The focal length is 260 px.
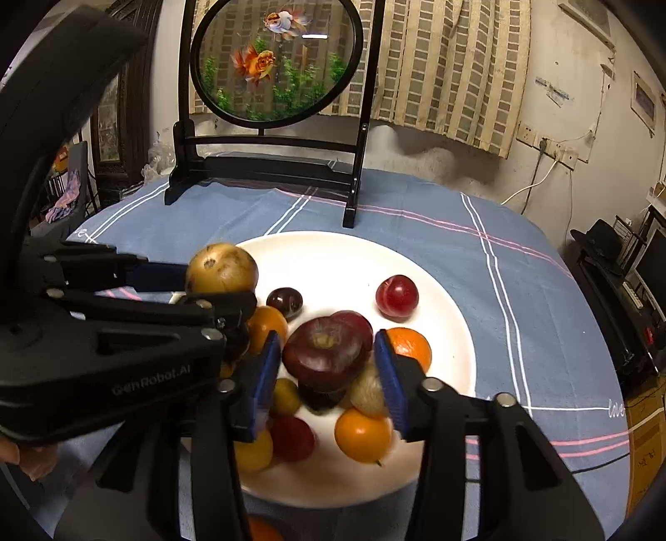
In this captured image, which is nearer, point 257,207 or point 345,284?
point 345,284

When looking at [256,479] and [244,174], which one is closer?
[256,479]

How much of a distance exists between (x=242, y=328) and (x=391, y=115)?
940 mm

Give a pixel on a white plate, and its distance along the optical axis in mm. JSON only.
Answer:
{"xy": [341, 257], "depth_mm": 273}

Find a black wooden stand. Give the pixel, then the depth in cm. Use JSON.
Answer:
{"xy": [266, 174], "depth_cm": 41.7}

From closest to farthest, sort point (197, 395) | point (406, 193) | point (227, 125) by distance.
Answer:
point (197, 395)
point (406, 193)
point (227, 125)

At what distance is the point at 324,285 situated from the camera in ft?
0.841

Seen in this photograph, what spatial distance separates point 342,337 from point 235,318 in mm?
52

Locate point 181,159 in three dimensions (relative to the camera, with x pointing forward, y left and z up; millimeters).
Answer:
(401, 287, 218)

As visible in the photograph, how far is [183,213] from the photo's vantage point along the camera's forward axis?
357mm

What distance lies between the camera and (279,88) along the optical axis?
0.324 m

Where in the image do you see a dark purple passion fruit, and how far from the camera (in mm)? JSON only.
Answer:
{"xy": [328, 351], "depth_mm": 104}

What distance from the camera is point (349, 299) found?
246mm

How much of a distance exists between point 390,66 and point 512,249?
2.600 feet

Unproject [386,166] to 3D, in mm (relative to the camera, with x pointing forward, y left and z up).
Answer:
(965, -233, 429)

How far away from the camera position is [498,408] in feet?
0.186

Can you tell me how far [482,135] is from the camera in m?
0.688

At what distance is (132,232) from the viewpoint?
12.33 inches

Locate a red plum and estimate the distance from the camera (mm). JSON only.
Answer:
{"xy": [396, 296], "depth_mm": 213}

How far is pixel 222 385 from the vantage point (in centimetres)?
7.0

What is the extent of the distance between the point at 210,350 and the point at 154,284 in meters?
0.094
